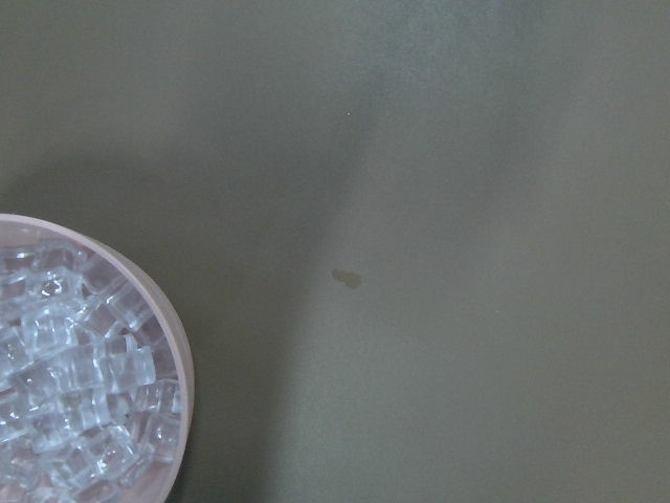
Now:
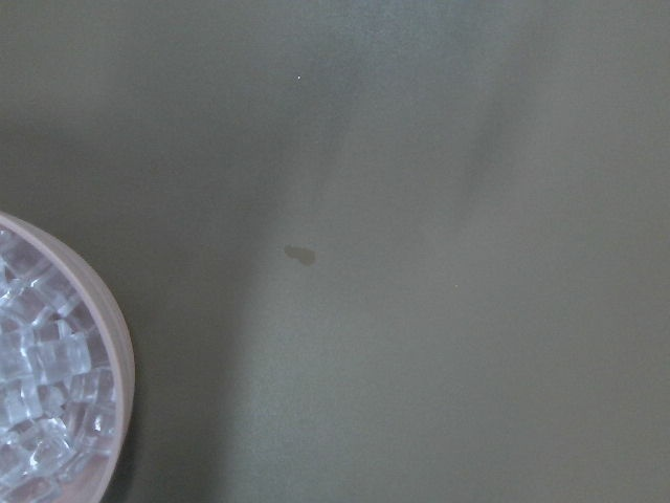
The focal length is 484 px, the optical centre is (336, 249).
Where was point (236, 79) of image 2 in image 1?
[290, 114]
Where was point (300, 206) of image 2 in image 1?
[348, 233]
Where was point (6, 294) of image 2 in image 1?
[82, 310]
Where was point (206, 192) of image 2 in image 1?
[261, 218]
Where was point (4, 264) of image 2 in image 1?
[82, 282]
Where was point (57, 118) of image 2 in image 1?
[129, 151]
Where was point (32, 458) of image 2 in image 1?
[101, 462]
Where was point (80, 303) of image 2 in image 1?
[150, 318]
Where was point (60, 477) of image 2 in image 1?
[121, 481]
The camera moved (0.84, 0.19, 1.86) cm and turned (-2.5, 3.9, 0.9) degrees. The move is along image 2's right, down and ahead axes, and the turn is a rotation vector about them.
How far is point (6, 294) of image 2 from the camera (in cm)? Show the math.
Match in image 1: (82, 310)
Lens distortion: small
Corrected for the turn = (82, 310) rotated by (2.5, -3.9, -0.9) degrees = (41, 295)
Disparity in x = 41 - 6 = 35 px
Pixels from centre = 41 - 336 = -295 px
Depth = (focal length × move right - pixels from centre × move ahead) / disparity = (484 × 0.84 - (-295) × 1.86) / 35 = (406.56 - (-548.7)) / 35 = 955.26 / 35 = 27.3 cm
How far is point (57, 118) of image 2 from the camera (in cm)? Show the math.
Match in image 1: (129, 151)
Lens distortion: small
Corrected for the turn = (129, 151) rotated by (2.5, -3.9, -0.9) degrees = (85, 129)
Disparity in x = 85 - 57 = 28 px
Pixels from centre = 85 - 336 = -251 px
Depth = (focal length × move right - pixels from centre × move ahead) / disparity = (484 × 0.84 - (-251) × 1.86) / 28 = (406.56 - (-466.86)) / 28 = 873.42 / 28 = 31.2 cm
